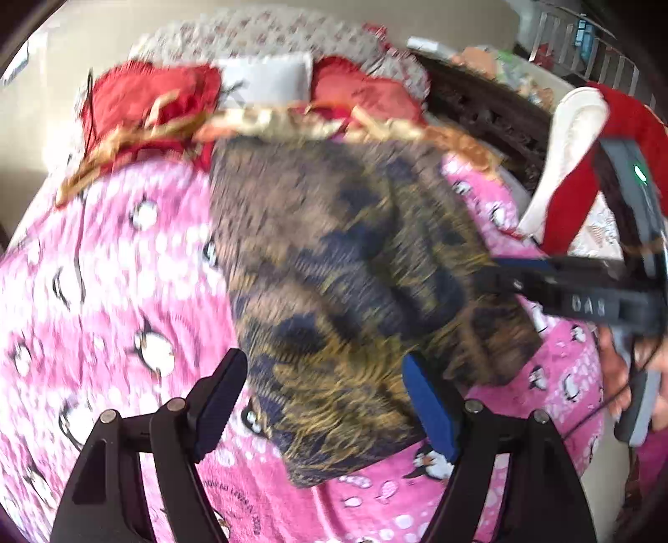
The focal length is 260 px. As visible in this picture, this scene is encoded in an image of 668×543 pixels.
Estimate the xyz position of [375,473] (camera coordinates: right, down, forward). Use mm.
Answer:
(38, 136, 145)

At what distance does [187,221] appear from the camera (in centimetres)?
20.5

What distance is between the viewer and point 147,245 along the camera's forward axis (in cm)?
18.8

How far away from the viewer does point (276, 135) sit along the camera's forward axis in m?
0.274

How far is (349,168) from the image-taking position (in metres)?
0.200

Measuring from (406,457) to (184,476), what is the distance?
17.0cm

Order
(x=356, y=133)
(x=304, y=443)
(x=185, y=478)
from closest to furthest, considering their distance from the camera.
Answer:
(x=185, y=478) < (x=304, y=443) < (x=356, y=133)

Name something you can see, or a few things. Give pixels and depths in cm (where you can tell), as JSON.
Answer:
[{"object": "white pillow", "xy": [267, 77], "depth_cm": 50.2}, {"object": "pink penguin bedspread", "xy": [125, 272], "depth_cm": 17.9}, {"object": "small garment", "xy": [342, 259], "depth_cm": 15.7}, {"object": "wire rack", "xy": [606, 46]}]

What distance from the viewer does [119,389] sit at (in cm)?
15.0

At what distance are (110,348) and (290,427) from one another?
176mm

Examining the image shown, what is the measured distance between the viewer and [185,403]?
0.224 feet

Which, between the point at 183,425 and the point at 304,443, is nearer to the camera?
the point at 183,425

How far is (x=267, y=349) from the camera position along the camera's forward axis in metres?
0.141

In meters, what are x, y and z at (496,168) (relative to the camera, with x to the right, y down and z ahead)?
(0.388, -0.262, 0.431)

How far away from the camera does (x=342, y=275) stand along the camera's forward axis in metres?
0.154

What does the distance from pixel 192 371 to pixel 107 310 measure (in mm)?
104

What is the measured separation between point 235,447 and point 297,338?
0.097 m

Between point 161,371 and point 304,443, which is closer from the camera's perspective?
point 304,443
